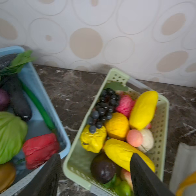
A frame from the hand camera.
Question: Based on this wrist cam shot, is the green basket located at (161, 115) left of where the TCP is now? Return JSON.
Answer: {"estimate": false}

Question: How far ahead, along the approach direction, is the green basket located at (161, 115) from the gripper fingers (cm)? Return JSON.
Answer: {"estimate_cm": 21.8}

